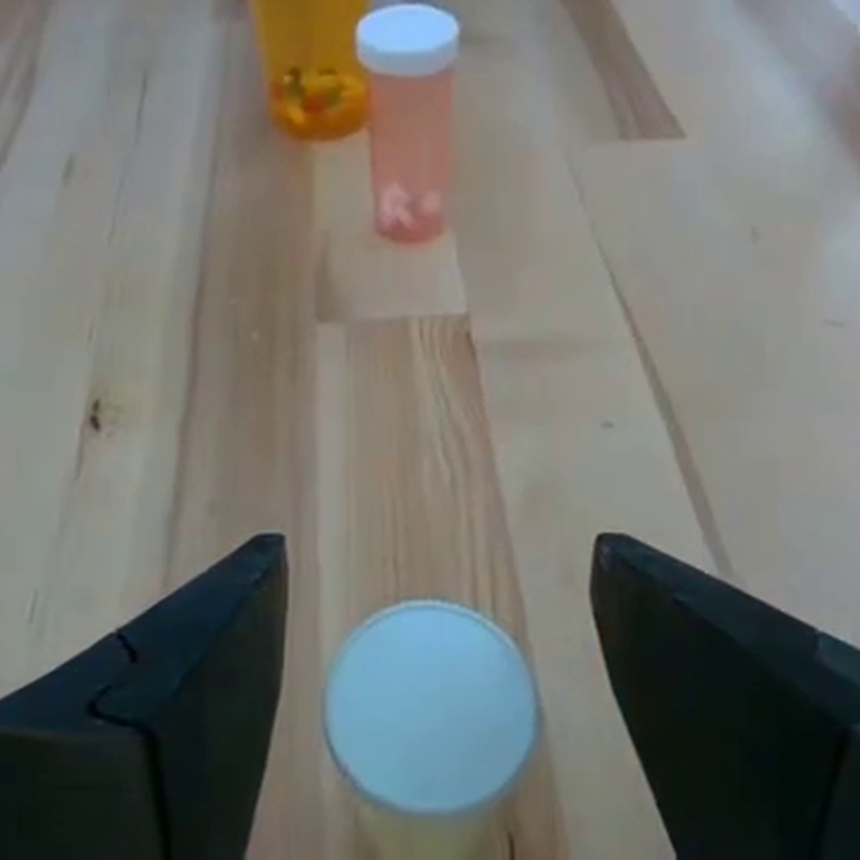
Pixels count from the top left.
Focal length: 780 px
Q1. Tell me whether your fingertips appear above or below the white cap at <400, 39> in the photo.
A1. The fingertips appear below the white cap at <400, 39> in the photo.

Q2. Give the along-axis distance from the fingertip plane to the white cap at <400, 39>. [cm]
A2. Looks like 12.2 cm.

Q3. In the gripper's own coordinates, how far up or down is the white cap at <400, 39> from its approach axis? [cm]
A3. Shift 8.4 cm up.

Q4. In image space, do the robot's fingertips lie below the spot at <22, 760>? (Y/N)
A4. N.

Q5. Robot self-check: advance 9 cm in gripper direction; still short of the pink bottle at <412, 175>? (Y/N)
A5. Y.

